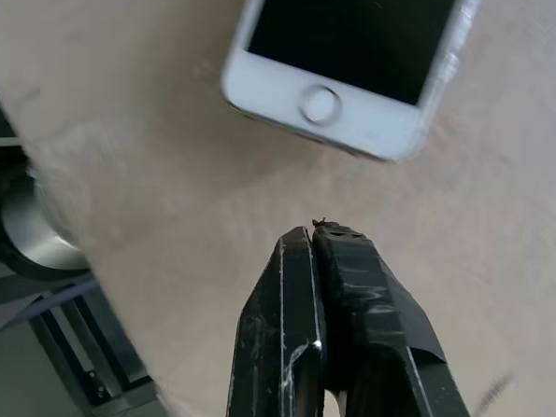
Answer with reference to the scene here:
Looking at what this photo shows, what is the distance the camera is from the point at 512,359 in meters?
0.13

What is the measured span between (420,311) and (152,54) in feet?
0.39

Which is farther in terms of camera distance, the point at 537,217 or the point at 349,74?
the point at 537,217

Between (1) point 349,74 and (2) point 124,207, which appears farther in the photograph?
(2) point 124,207

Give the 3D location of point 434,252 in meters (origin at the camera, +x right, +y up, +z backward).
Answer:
(0.054, -0.015, -0.129)

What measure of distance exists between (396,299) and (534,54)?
4.14 inches

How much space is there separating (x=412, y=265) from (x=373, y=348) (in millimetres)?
81

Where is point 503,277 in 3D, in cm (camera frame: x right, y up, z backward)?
(7.8, -2.4, -12.8)

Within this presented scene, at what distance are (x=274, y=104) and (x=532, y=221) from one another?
0.10m

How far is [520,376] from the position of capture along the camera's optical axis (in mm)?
130

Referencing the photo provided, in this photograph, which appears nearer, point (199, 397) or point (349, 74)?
point (349, 74)

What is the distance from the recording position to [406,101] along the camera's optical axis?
9.8 cm

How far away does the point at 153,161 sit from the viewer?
13.7 centimetres

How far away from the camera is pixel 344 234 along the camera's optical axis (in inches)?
3.20

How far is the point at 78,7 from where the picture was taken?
131 mm

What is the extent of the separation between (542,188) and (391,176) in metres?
0.05

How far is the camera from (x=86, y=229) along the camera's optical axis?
0.14 meters

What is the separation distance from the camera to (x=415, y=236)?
12.9 centimetres

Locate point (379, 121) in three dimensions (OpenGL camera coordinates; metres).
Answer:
(0.027, 0.023, -0.099)

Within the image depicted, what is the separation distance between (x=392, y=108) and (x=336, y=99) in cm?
1.5

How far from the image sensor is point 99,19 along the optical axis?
0.429ft
